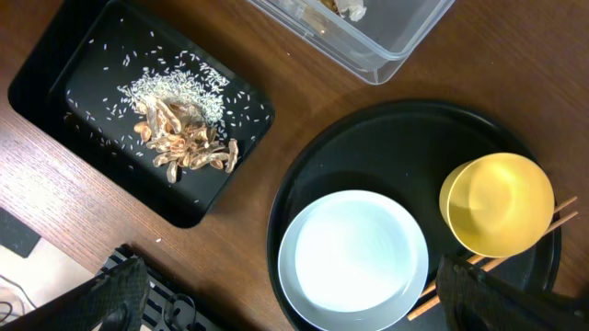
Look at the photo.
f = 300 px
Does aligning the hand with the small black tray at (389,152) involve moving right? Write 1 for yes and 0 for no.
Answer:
1
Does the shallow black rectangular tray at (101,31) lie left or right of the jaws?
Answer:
left
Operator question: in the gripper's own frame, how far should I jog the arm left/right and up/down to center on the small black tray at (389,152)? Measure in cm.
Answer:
right 11.9 cm and down 7.9 cm
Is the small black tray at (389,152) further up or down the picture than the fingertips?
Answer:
up
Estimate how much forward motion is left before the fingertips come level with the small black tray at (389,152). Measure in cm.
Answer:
28.0 cm
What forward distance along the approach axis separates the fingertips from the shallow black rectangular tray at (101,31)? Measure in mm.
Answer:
339 mm
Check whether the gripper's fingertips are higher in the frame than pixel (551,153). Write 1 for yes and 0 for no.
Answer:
0
